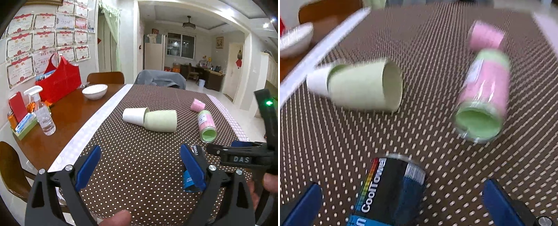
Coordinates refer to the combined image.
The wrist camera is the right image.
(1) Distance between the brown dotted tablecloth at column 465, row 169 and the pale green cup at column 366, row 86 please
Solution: Roughly 17.1 cm
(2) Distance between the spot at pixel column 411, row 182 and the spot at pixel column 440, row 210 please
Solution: Roughly 6.1 cm
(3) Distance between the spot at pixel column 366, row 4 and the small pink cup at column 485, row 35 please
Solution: Roughly 230.5 cm
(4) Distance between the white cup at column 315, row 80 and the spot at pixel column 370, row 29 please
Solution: Roughly 30.8 cm
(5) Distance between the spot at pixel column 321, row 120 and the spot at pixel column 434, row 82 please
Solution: Roughly 20.9 cm
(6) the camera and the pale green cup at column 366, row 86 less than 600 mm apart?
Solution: Yes
